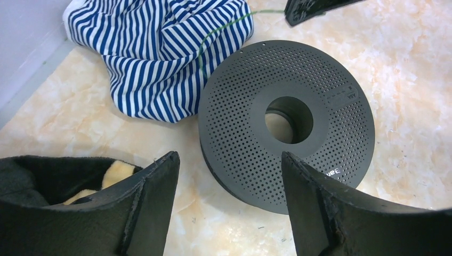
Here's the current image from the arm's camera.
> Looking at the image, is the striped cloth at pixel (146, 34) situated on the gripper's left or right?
Left, judging by the image.
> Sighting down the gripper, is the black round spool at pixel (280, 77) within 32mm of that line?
no
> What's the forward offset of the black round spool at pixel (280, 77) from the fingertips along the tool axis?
133mm more.
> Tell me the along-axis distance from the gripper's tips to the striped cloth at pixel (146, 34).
About 202mm.
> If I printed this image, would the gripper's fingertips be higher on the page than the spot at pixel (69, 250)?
Yes.
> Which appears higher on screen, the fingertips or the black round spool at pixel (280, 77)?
In the picture, the black round spool at pixel (280, 77) appears higher than the fingertips.
